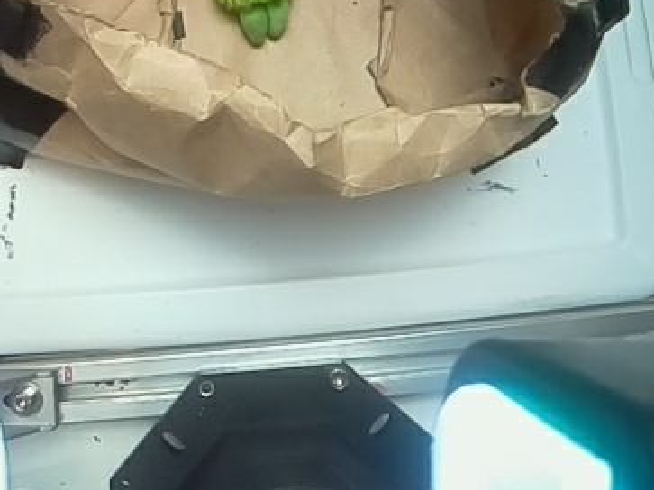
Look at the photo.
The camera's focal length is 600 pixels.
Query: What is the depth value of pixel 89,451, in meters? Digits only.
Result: 0.283
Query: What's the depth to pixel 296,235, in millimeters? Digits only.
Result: 295
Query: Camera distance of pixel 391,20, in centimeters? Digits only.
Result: 29.8
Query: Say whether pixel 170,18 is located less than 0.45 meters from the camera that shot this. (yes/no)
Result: yes
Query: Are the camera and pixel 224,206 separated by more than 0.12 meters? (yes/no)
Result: yes
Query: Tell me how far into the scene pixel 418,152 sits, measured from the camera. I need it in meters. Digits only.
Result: 0.201
